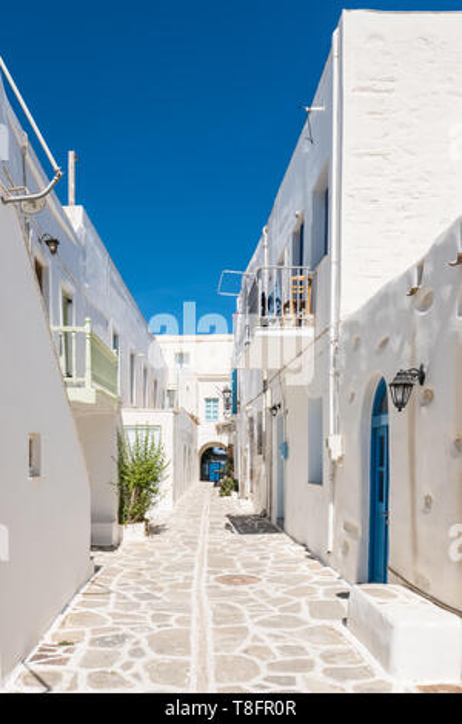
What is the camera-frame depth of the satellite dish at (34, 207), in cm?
669.1
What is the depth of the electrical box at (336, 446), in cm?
778.1
